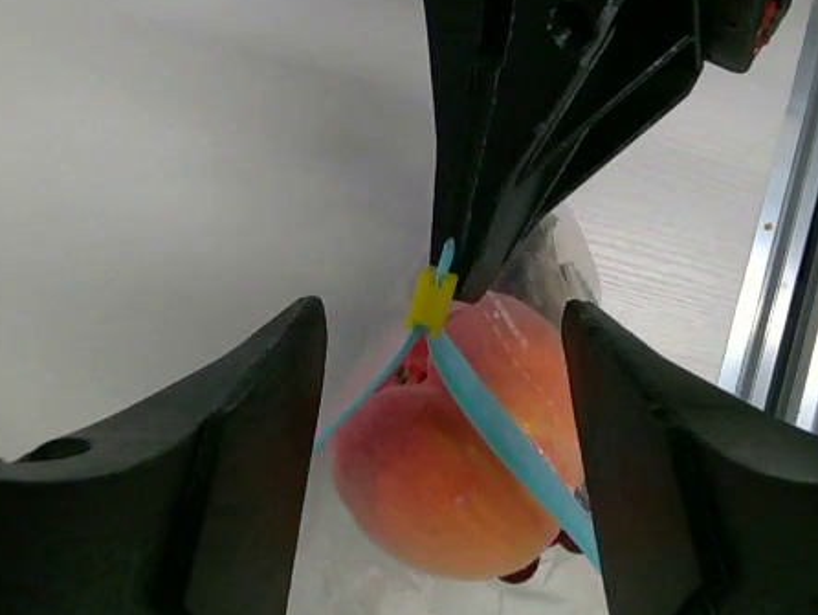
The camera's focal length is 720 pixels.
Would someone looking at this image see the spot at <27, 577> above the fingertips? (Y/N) N.
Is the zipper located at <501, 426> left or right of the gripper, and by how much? Roughly 0.4 inches to the right for the zipper located at <501, 426>.
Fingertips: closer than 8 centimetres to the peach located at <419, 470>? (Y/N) Y
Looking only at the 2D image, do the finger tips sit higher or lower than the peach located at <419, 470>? The finger tips are higher in the 2D image.
